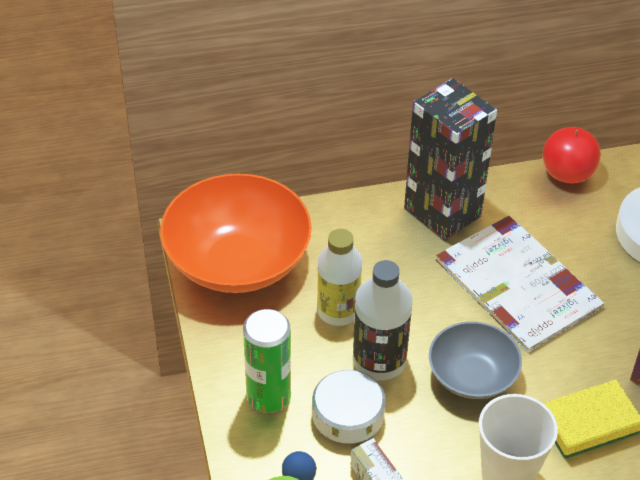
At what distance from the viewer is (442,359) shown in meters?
1.611

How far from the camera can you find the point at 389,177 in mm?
2238

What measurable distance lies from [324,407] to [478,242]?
0.343 metres

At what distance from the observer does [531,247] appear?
68.26 inches

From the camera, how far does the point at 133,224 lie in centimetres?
275.6

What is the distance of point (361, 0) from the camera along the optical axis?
194.6cm

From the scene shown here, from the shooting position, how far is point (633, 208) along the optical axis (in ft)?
5.735

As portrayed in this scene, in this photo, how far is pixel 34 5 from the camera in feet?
10.597

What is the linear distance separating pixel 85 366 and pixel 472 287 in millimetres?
1055

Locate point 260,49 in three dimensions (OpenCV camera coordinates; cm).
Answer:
(-8.7, -28.0, 197.2)

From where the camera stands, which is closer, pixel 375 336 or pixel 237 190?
pixel 375 336

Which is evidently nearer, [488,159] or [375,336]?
[375,336]

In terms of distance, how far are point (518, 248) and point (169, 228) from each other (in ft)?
1.474

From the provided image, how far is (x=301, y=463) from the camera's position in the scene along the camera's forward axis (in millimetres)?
1478

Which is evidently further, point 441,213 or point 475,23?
point 475,23

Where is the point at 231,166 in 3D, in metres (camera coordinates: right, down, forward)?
(-0.141, -0.117, 2.136)

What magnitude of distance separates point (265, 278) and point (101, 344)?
0.996 metres
